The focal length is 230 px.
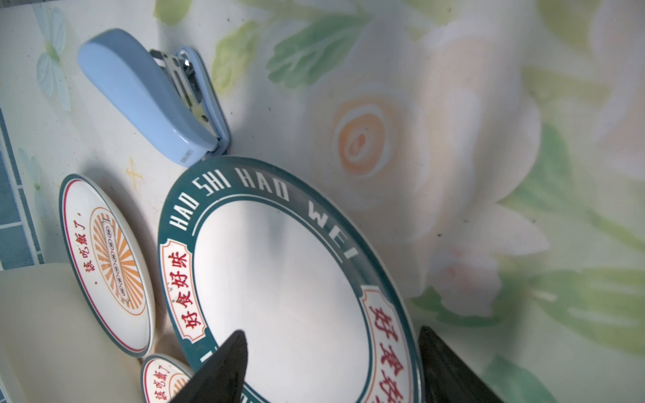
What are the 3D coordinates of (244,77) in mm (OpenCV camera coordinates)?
(-43, -64, 115)

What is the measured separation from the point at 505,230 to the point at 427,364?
0.163 ft

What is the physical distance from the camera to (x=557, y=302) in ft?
0.245

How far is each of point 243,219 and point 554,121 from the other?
0.132 m

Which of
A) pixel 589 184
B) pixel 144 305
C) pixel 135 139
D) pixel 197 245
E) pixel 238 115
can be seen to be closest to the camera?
pixel 589 184

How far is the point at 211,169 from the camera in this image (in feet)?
0.371

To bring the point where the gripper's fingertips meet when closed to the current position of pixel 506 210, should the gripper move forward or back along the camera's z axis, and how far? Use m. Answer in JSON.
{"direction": "back", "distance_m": 0.018}

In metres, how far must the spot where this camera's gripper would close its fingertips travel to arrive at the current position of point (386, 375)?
0.030

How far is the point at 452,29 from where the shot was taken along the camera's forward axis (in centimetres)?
7.3

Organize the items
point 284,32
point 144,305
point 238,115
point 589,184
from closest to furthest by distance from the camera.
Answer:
1. point 589,184
2. point 284,32
3. point 238,115
4. point 144,305

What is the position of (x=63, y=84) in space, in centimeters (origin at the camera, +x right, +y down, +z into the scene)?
(-25.4, -11.4, 21.9)

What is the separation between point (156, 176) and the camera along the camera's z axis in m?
0.176

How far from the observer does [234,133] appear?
12.7cm

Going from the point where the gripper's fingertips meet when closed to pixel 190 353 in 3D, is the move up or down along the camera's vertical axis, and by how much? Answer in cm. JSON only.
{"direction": "down", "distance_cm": 4.9}

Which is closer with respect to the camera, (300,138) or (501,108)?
(501,108)

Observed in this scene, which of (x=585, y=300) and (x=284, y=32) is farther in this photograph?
(x=284, y=32)

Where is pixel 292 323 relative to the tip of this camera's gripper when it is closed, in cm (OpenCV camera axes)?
(-1.9, 1.0, 3.5)

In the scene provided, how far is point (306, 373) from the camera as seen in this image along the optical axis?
129 millimetres

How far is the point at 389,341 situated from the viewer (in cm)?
8.8

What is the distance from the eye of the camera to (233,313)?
0.156 metres

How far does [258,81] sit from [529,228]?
125mm

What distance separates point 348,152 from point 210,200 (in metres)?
0.083

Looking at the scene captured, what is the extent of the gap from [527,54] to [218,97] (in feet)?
0.443

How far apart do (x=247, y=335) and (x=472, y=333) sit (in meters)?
0.132

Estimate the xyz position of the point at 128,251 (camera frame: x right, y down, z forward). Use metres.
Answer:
(-0.190, 0.036, 0.216)

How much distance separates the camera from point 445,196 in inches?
3.30
